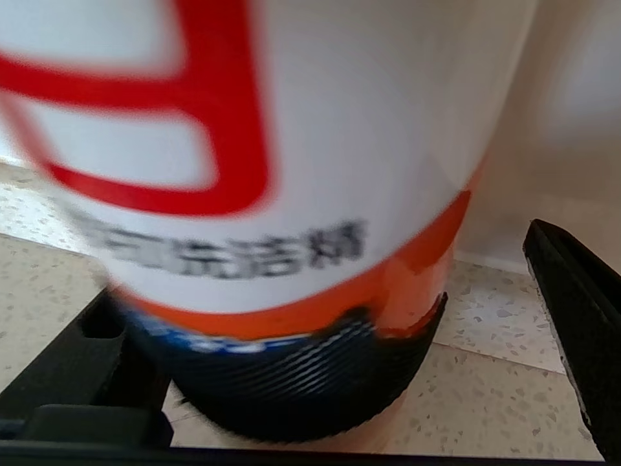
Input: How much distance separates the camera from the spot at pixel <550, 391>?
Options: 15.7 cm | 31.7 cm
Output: 15.7 cm
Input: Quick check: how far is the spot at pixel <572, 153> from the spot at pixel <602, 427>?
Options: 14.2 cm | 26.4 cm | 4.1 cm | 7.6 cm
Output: 7.6 cm
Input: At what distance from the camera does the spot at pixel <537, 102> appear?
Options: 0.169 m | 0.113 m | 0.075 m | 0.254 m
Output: 0.113 m
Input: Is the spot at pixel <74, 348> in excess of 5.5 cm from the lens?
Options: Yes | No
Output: Yes
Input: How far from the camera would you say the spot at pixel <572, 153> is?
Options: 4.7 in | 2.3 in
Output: 4.7 in
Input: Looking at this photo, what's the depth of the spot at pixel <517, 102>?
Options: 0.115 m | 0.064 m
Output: 0.115 m
